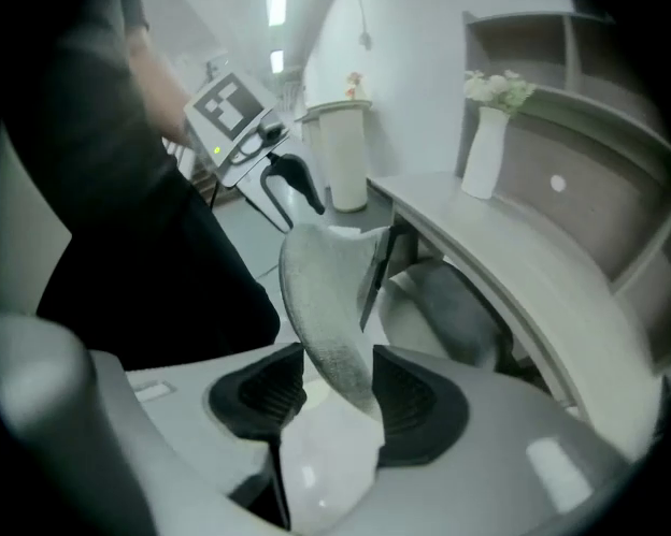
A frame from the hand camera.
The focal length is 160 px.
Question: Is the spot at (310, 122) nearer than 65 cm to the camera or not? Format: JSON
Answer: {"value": false}

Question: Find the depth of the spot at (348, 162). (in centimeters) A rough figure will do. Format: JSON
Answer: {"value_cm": 100}

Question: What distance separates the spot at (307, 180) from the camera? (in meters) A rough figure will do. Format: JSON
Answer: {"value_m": 0.21}

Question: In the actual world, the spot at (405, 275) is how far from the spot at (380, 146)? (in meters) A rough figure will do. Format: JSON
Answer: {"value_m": 1.20}

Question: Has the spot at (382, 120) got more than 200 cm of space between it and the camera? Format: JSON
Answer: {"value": false}

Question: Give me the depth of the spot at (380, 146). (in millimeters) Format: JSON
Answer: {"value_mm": 1141}

